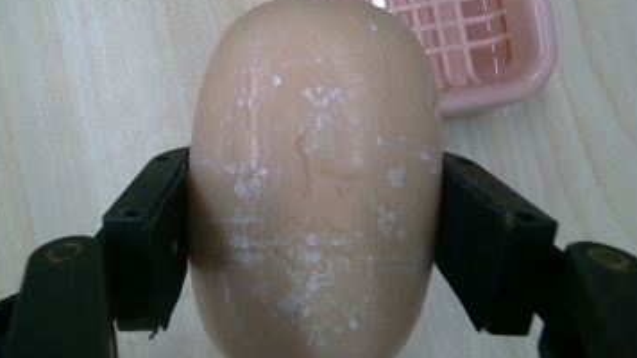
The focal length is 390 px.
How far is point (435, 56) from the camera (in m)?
0.154
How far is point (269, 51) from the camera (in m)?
0.070
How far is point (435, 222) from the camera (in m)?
0.078
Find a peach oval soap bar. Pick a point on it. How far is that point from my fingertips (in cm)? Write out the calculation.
Where the fingertips would meet: pixel (300, 167), depth ≈ 11.2 cm
Peach oval soap bar: pixel (315, 176), depth ≈ 6.8 cm
Forward = object depth - fingertip depth = 6.8 - 11.2 = -4.4 cm
Right of the fingertips ≈ -0.1 cm
Down from the fingertips ≈ -0.1 cm
Distance = √(forward² + right² + down²) = √((-4.4)² + (-0.1)² + (-0.1)²) = 4.4 cm
